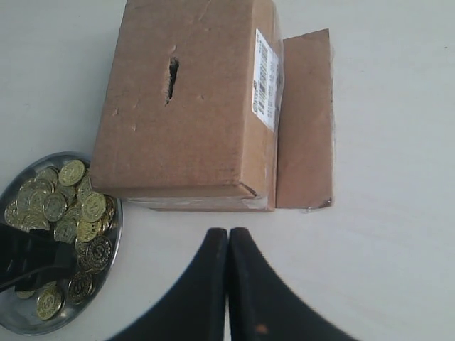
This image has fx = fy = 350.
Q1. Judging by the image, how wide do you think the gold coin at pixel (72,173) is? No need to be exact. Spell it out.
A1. Thirty-four millimetres

